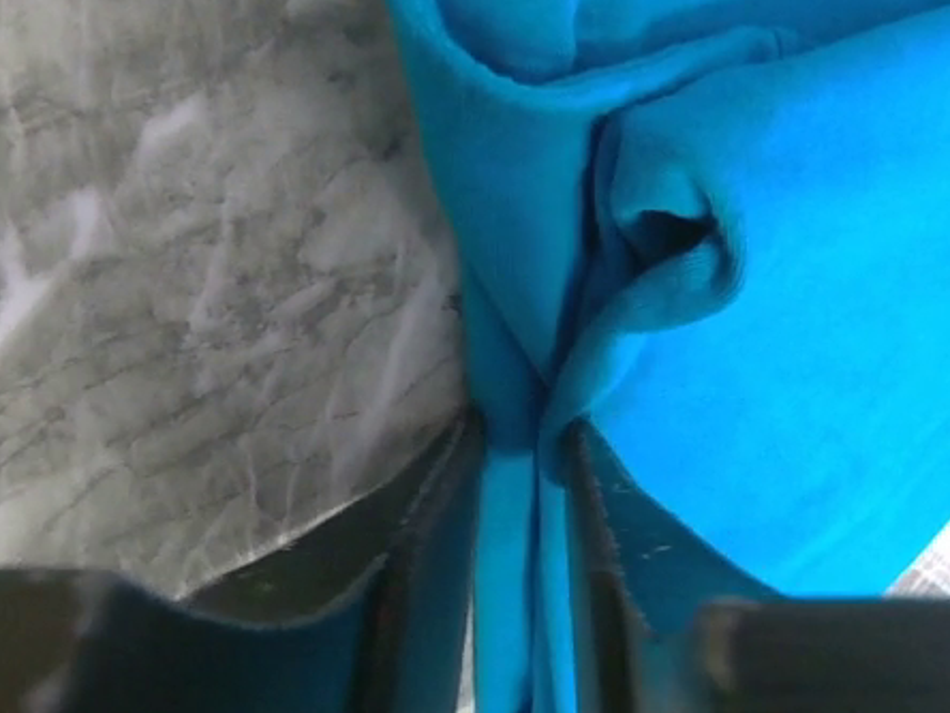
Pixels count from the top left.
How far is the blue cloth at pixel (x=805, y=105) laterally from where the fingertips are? 4.1cm right
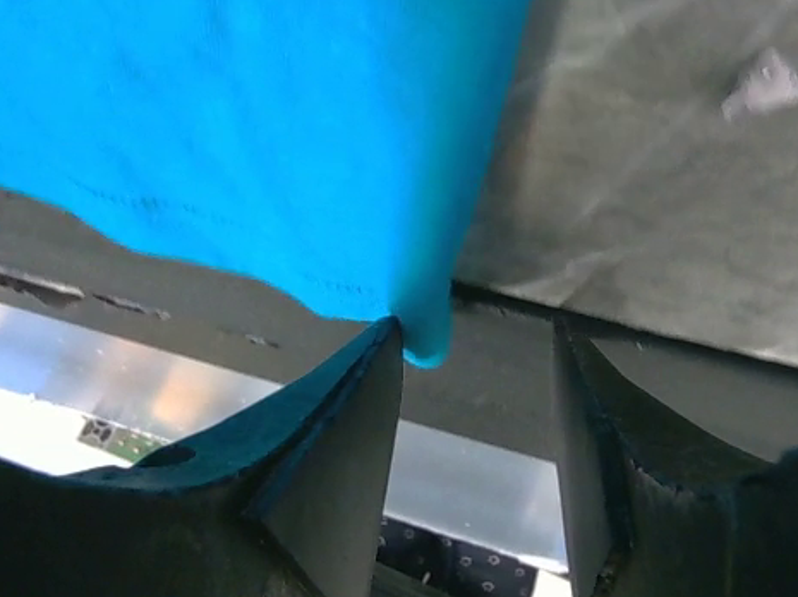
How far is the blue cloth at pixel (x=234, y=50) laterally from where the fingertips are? 3.3cm left
